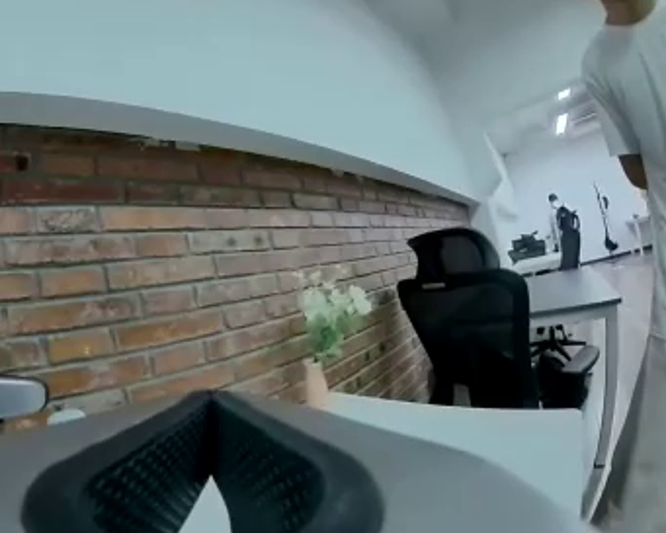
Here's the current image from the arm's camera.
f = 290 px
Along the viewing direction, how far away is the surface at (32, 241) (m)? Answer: about 0.315 m
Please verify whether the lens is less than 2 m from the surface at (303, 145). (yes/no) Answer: yes
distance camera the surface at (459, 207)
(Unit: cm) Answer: about 252.9 cm
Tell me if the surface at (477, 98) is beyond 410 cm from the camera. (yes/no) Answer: no
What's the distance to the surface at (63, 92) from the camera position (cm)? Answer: about 27.4 cm
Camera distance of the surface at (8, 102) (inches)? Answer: about 8.6 in
